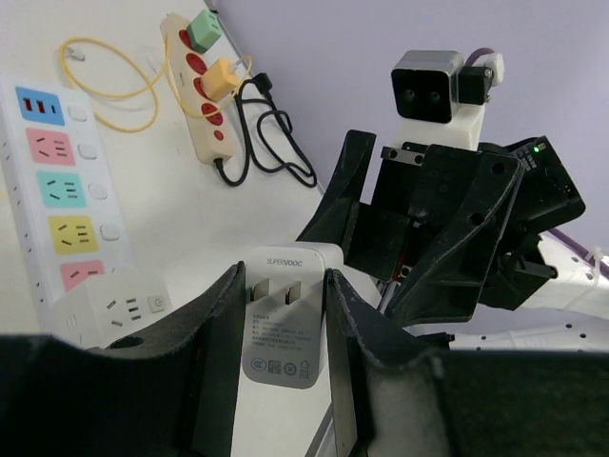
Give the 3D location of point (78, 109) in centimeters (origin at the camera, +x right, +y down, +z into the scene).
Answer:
(-22.0, -11.8, 36.1)

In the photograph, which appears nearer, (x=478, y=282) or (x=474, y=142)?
(x=478, y=282)

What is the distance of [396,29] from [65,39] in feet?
1.685

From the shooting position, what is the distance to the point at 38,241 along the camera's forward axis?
0.946ft

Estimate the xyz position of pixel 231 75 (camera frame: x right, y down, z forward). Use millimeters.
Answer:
(-100, -218, 521)

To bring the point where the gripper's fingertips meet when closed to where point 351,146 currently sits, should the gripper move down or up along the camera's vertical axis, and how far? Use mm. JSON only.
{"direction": "up", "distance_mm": 79}

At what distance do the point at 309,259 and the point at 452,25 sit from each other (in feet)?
2.105

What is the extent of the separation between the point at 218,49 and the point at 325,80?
212 mm

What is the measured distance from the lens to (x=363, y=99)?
2.363 feet

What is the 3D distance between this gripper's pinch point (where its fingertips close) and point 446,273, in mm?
109

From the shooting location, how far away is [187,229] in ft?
1.467

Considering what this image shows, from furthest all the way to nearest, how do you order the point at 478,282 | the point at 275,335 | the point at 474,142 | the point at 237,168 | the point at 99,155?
the point at 237,168 > the point at 99,155 > the point at 474,142 > the point at 478,282 > the point at 275,335

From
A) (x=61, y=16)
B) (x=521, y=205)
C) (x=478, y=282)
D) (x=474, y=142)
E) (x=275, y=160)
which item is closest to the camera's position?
(x=478, y=282)

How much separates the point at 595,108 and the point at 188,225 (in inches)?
24.91

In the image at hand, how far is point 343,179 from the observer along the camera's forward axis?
0.257 meters

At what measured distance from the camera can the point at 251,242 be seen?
52.8cm

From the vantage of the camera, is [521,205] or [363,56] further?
[363,56]

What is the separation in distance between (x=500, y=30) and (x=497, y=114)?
0.426ft

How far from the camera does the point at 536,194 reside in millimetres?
277

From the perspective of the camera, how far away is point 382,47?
674 millimetres

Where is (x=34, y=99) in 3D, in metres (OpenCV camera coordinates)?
(-0.242, -0.118, 0.331)

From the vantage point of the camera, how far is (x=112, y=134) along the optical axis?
41.9 cm

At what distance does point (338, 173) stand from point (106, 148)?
0.285 meters

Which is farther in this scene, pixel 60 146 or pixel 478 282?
pixel 60 146

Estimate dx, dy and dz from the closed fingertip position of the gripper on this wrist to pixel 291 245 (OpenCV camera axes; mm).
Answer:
(1, -12, 8)

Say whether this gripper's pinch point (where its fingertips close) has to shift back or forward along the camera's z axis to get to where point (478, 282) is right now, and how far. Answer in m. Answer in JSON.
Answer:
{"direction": "forward", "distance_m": 0.073}

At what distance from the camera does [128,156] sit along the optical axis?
1.392 ft
